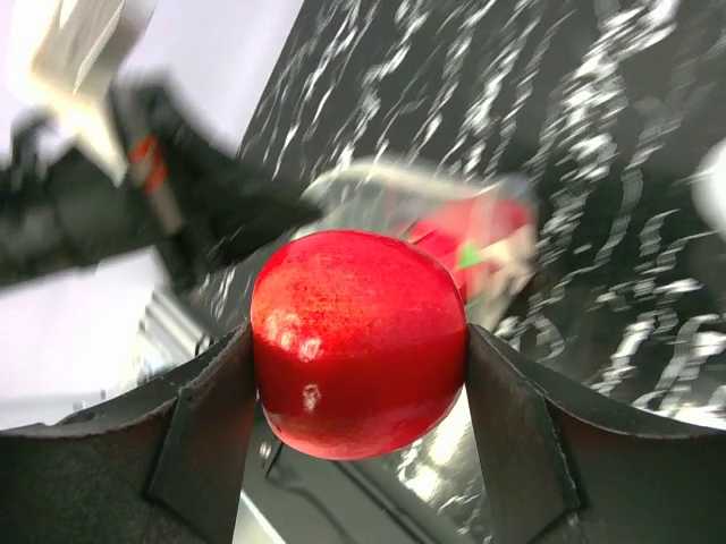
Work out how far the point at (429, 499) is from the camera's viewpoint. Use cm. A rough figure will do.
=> That's 44 cm.
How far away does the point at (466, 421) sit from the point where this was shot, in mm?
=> Approximately 437 mm.
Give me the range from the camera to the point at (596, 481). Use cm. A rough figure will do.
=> 6 cm or so.
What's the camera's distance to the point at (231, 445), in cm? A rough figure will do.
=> About 11 cm from the camera.
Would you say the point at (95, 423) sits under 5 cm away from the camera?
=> nope
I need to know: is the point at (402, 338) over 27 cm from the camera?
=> nope
